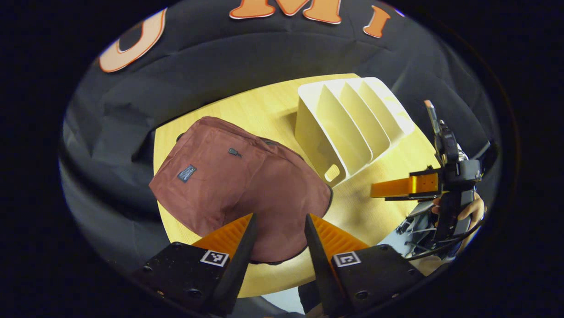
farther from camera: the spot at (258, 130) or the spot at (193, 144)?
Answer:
the spot at (258, 130)
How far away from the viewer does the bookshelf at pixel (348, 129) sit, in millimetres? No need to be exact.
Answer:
329mm
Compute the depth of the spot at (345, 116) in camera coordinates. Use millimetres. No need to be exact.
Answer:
314mm
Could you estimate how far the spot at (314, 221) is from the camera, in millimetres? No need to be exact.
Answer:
132mm
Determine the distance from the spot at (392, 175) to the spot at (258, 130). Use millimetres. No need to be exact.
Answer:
471mm
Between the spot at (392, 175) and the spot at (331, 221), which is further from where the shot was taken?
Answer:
the spot at (392, 175)
